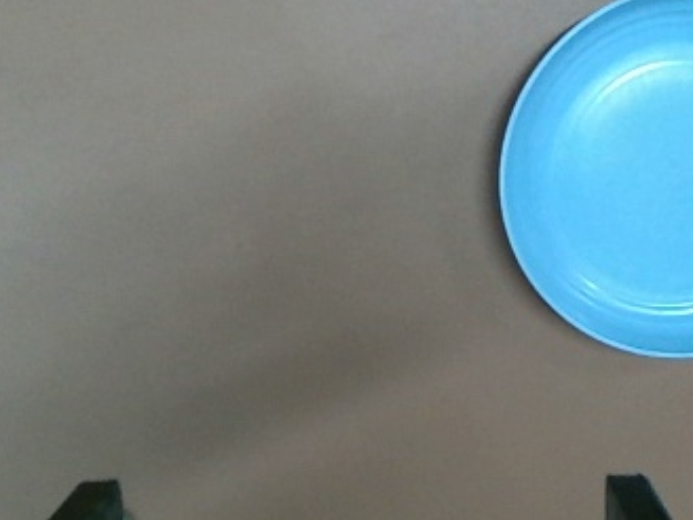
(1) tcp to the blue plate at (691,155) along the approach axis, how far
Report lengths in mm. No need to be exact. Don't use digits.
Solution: Two hundred eighty-three millimetres.
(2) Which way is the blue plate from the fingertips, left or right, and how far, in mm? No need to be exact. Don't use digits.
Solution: Right: one hundred sixty millimetres.
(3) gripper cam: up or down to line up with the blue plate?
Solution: Up.
